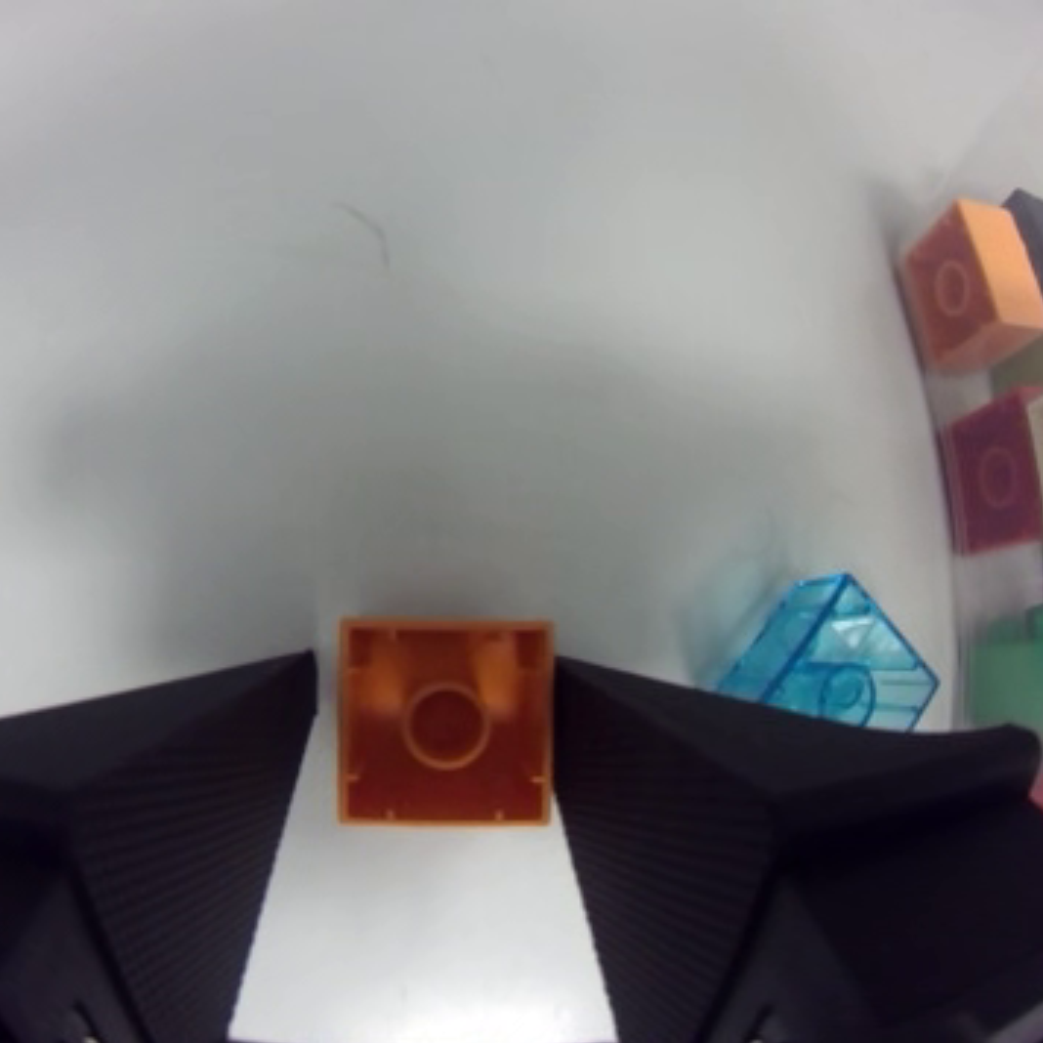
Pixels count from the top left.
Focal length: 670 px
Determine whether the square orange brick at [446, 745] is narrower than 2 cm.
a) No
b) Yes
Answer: a
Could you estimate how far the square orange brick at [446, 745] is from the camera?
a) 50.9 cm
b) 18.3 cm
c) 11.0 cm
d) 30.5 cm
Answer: c
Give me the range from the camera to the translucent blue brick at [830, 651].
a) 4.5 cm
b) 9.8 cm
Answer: b
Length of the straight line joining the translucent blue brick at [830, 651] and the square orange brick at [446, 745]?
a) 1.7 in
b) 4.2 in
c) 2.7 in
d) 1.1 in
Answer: c
